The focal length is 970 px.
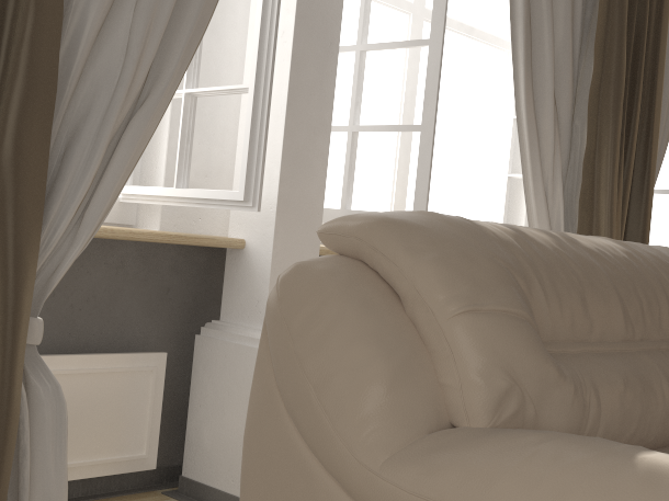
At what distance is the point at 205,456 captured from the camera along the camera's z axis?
291 centimetres

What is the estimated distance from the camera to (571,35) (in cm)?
326

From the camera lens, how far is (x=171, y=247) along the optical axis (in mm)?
3028

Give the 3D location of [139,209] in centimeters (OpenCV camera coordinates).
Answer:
(-61, -13, 306)

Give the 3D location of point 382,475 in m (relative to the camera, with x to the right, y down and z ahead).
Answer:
(0.07, 0.35, 1.52)

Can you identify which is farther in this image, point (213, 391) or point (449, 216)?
point (213, 391)

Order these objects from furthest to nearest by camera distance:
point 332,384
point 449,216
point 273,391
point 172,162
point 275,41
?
1. point 172,162
2. point 275,41
3. point 449,216
4. point 273,391
5. point 332,384

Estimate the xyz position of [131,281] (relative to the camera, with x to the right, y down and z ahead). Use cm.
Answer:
(-61, 9, 293)

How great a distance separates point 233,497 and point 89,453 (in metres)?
0.43

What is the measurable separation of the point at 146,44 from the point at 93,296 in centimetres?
104

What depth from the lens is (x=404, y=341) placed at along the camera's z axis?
1.66m

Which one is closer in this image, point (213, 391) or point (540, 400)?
point (540, 400)

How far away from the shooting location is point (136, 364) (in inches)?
111

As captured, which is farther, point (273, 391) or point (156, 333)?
point (156, 333)

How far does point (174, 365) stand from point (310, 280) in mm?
1428

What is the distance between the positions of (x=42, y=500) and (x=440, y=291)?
3.00 feet

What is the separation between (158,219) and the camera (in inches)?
118

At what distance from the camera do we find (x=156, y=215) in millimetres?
2999

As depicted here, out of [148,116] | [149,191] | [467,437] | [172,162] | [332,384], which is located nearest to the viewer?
[467,437]

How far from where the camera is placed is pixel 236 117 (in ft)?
10.4

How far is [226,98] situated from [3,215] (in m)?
1.47

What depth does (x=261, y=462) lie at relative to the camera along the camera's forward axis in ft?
5.70

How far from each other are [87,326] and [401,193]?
162 centimetres
